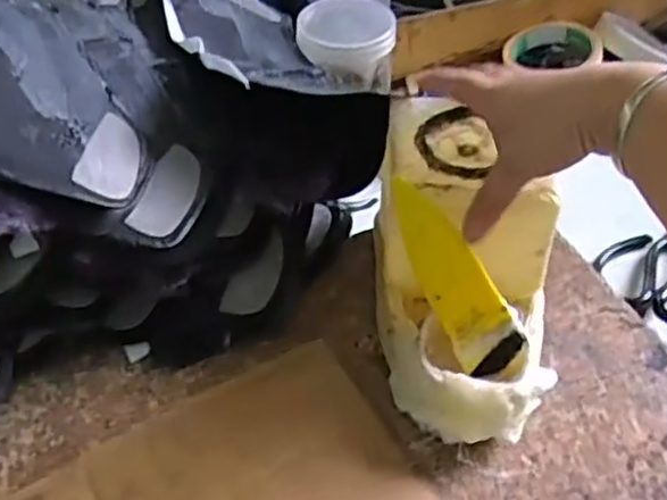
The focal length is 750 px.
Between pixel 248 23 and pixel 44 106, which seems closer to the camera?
pixel 44 106

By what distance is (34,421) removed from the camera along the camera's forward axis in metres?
0.487

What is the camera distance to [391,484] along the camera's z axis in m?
0.446

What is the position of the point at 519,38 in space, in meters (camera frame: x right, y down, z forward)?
(0.198, -0.225, 0.809)

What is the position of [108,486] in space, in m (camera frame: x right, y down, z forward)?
(-0.134, 0.141, 0.444)

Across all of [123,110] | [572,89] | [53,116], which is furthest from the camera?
[123,110]

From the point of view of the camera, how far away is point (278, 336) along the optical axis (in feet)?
1.733

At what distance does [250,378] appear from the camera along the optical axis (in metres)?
0.484

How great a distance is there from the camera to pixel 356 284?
1.872ft

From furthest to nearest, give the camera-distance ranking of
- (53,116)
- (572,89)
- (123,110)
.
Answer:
(123,110) → (53,116) → (572,89)

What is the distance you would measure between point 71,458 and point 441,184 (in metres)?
0.287

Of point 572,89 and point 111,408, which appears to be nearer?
point 572,89

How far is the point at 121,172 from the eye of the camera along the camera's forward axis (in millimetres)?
457

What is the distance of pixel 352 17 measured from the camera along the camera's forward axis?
67.9 centimetres

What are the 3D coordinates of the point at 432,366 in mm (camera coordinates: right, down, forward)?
(60, 70, 458)

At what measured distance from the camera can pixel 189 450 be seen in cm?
45.5

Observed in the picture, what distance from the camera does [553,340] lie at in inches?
21.15

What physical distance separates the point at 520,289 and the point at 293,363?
0.516 feet

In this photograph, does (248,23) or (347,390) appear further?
(248,23)

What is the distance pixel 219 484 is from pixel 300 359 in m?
0.098

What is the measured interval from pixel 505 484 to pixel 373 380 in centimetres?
10.6

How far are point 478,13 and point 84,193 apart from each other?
1.671 ft

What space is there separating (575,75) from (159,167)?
0.866 feet
